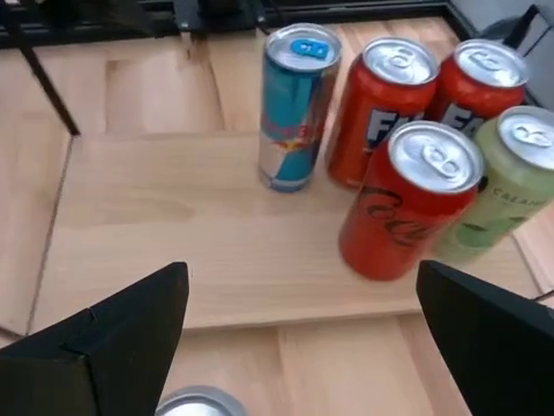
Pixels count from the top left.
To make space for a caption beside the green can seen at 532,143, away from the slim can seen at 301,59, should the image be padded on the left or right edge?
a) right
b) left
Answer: a) right
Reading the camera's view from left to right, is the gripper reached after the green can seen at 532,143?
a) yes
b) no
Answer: b) no
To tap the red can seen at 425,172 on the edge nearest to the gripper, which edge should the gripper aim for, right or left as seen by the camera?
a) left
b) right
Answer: a) left
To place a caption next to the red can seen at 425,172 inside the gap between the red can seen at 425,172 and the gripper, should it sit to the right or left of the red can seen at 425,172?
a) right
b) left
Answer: b) left
